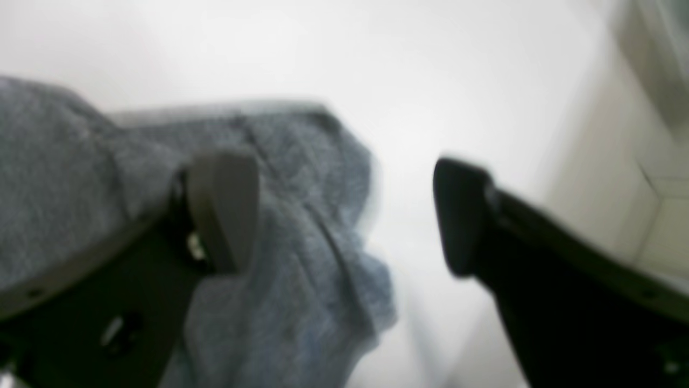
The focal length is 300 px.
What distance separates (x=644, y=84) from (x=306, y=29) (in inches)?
15.62

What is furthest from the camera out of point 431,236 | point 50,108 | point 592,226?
point 592,226

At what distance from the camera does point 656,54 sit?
1.123 feet

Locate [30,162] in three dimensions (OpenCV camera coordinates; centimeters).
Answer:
(-15.8, -1.6, 14.5)

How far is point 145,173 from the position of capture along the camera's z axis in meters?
0.156

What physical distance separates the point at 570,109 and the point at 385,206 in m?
0.226

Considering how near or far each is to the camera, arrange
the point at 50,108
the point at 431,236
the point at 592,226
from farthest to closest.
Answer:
the point at 592,226 > the point at 431,236 > the point at 50,108

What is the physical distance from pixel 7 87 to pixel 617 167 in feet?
1.644

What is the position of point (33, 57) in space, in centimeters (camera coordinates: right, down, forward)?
(-16.5, -7.2, 15.2)

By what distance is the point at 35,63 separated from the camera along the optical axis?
0.500 feet

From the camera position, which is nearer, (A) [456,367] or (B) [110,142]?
(B) [110,142]

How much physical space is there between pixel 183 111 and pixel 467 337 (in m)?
0.279

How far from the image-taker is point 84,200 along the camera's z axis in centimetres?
14.7

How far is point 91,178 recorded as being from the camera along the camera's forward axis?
0.502 feet

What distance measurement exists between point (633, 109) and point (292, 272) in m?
0.411

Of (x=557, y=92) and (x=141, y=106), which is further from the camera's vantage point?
(x=557, y=92)

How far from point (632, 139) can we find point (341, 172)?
1.152 ft

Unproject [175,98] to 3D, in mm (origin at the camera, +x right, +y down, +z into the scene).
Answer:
(-102, -57, 176)

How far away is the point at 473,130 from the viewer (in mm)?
250

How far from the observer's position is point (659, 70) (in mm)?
345

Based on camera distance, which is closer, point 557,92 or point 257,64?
point 257,64

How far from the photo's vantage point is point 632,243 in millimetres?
302

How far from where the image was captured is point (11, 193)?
0.464 ft
